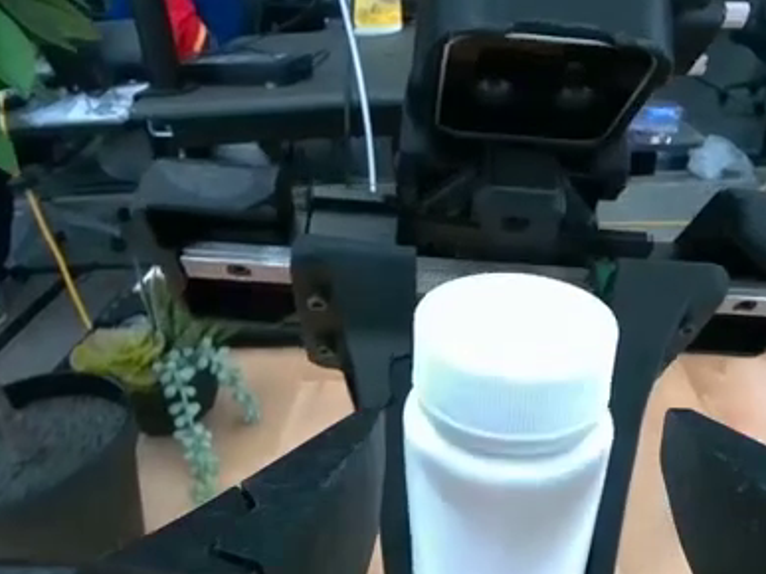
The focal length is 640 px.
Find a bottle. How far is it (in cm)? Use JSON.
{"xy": [505, 416], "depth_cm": 10.4}
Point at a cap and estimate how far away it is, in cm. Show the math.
Location: (513, 331)
Edge pixels: (415, 353), (615, 359)
Size in pixels = sqrt((615 - 415)^2 + (359 - 353)^2) = 200 px
True size: about 3.4 cm
Depth = focal length * true size / size in pixels = 640 * 3.4 / 200 = 10.9 cm
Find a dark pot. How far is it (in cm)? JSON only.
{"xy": [74, 519], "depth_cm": 33.6}
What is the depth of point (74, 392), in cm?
39.8
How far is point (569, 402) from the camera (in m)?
0.104
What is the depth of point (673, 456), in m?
0.098
